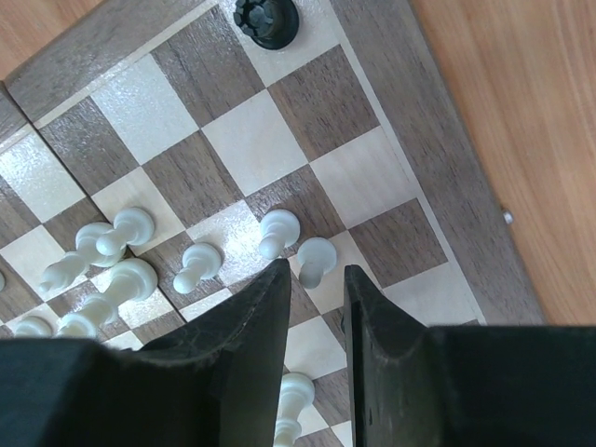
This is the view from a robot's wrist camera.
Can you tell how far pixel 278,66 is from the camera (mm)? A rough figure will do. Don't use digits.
One hundred thirty-nine millimetres
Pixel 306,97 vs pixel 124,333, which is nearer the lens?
Pixel 306,97
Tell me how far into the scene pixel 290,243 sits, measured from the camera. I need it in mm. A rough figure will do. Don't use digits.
One hundred fifty-seven millimetres
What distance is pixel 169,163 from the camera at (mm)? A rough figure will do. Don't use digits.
One hundred fifty-nine millimetres
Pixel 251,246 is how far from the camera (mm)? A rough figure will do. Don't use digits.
One hundred sixty-eight millimetres
